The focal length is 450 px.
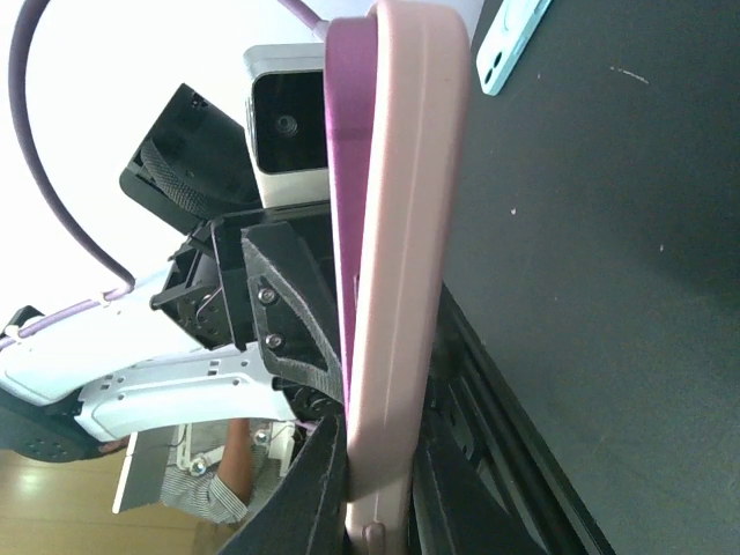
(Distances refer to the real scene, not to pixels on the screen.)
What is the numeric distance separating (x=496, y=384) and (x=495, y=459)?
2.17 inches

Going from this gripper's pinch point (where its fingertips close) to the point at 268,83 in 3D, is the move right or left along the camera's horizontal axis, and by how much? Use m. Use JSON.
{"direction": "left", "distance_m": 0.035}

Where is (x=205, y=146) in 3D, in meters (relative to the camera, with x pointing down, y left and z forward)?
(-0.069, 0.084, 0.235)

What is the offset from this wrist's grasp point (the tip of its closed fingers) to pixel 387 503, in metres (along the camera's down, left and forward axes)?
(0.005, -0.001, -0.019)

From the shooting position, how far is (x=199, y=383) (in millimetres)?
387

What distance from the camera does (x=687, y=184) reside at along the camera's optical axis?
21.4 centimetres

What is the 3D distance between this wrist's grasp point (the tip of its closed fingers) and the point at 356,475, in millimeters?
22

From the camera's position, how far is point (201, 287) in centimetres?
28.8

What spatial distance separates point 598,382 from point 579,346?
1.02 inches

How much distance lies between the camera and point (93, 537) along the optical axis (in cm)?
200.3

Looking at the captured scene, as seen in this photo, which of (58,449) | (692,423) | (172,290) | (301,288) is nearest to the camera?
(301,288)

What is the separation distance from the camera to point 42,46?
1.752 feet

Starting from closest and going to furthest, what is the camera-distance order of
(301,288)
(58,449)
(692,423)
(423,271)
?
1. (423,271)
2. (301,288)
3. (692,423)
4. (58,449)

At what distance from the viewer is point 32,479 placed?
6.320 feet

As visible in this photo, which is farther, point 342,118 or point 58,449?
point 58,449

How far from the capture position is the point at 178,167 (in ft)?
0.761

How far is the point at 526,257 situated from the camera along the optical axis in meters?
0.343

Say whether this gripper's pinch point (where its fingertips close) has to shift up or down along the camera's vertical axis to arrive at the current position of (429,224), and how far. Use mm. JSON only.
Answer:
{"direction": "up", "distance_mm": 41}

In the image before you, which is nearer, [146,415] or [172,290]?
[172,290]

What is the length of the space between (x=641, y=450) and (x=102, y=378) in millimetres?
410

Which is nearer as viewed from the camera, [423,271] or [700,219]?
[423,271]

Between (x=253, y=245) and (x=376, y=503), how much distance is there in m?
0.115

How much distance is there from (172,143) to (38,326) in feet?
0.747

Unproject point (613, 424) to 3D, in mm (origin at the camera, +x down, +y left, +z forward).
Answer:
(76, -129, 233)

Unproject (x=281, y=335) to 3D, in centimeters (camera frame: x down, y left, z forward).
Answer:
(2.3, 3.5, 18.7)

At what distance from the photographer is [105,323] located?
33.1cm

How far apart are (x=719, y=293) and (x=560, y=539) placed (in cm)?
16.2
